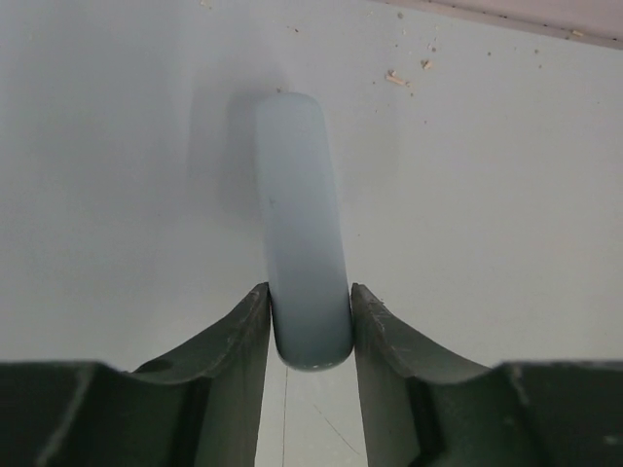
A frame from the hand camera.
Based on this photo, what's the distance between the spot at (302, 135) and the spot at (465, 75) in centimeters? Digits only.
9.5

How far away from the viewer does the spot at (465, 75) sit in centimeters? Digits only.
18.2

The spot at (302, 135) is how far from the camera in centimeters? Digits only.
14.3

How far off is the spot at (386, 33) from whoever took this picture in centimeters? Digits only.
17.6

